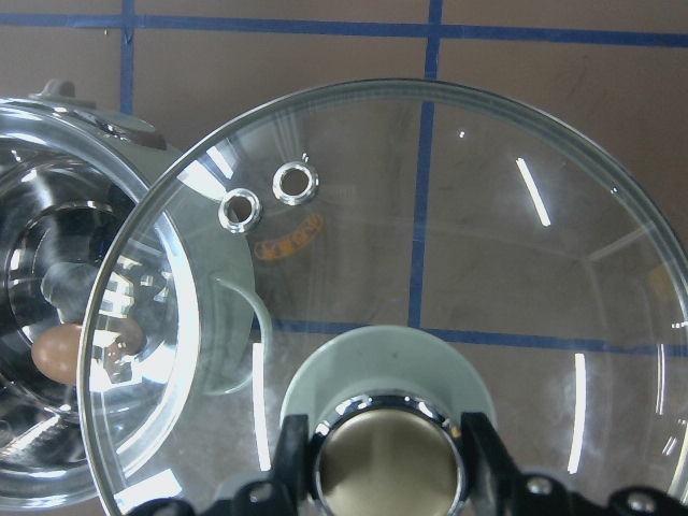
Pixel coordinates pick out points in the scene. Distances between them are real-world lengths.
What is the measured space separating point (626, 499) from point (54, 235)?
39.5cm

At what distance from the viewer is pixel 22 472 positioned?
0.31m

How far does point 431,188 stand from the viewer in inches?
13.82

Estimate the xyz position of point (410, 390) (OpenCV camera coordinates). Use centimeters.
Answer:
(1.8, 4.1, 15.0)

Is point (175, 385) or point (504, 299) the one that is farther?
point (504, 299)

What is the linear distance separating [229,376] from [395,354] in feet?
0.42

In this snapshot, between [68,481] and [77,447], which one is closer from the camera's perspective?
[68,481]

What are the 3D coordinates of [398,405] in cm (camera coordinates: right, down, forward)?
(1.3, 4.0, 13.2)

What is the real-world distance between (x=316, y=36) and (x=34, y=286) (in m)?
0.29

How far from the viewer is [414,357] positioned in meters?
0.16

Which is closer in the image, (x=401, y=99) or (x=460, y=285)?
(x=401, y=99)

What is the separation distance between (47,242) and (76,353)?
88 millimetres

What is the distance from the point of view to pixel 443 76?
38.5 cm

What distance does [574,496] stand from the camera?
10.6cm

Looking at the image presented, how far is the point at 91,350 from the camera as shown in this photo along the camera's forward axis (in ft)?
0.68

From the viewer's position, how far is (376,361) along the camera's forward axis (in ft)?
0.51

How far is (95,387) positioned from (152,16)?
31.0 centimetres

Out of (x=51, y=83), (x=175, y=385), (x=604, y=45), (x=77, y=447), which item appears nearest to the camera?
(x=175, y=385)

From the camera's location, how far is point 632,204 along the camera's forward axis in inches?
8.03

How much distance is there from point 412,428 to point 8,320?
367mm

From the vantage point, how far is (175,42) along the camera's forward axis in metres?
0.39

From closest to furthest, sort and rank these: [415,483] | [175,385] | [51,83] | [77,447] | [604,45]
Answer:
[415,483] → [175,385] → [51,83] → [77,447] → [604,45]

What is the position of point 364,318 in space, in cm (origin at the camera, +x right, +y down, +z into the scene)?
(1.0, 4.6, 35.4)
